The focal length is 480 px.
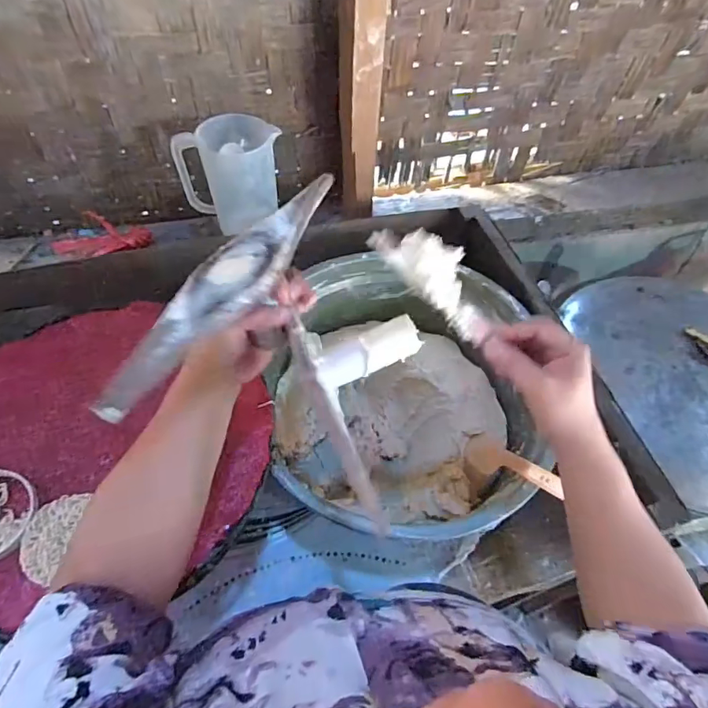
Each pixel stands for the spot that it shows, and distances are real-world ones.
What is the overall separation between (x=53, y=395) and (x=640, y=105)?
111.1 cm

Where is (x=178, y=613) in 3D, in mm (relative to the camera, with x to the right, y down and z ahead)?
(-213, 316, 589)

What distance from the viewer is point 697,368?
70.8cm

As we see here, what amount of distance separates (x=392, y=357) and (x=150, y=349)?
0.587ft

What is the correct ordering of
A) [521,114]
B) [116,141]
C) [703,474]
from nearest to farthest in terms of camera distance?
[703,474]
[116,141]
[521,114]

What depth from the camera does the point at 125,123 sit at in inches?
28.03

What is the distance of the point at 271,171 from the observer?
0.739m

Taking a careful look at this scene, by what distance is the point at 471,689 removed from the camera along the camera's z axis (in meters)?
0.276

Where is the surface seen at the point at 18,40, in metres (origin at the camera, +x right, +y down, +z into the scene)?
(-0.408, -0.382, 0.597)

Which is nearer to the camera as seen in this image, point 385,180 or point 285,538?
point 285,538

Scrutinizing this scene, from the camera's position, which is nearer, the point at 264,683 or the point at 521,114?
the point at 264,683

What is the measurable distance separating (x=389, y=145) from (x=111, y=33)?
449 mm

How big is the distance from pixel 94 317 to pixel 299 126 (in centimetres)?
43.5

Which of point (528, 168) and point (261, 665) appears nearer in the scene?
point (261, 665)

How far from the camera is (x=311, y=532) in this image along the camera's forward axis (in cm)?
65.2

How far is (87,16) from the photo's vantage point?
0.587 metres

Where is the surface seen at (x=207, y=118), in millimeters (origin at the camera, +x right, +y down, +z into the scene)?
(-215, -347, 711)

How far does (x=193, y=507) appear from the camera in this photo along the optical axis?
395 mm

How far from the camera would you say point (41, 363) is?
55.0 cm

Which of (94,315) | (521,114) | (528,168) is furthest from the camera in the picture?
(528,168)

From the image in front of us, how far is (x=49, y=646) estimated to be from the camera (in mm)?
279

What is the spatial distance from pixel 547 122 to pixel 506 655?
36.30 inches

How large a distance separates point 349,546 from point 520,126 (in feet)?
2.660
